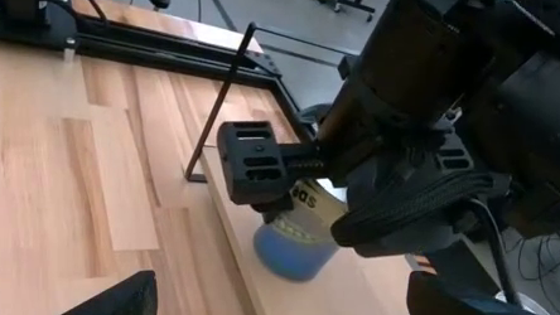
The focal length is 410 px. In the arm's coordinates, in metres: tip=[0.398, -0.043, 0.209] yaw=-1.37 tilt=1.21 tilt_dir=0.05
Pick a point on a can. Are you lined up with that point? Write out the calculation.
Can: at (294, 248)
Going straight down, the gripper lands: below the picture
Gap right in the picture ~ 0.083 m
Gap up in the picture ~ 0.155 m
Picture right, in the arm's axes = (cos(yaw), sin(yaw)) = (cos(-1.37), sin(-1.37)) = (0.199, -0.980)
Picture up, in the arm's axes = (-sin(yaw), cos(yaw)) = (0.980, 0.199)
Move = gap right * picture right + gap up * picture up = 0.083 * (0.199, -0.980) + 0.155 * (0.980, 0.199) = (0.168, -0.050) m
New position = tip + move = (0.398, -0.043) + (0.168, -0.050) = (0.566, -0.093) m
Distance to move = sqrt(0.168**2 + (-0.050)**2) = 0.175 m
Lined up (within 0.02 m)? 0.175 >= 0.02, so no
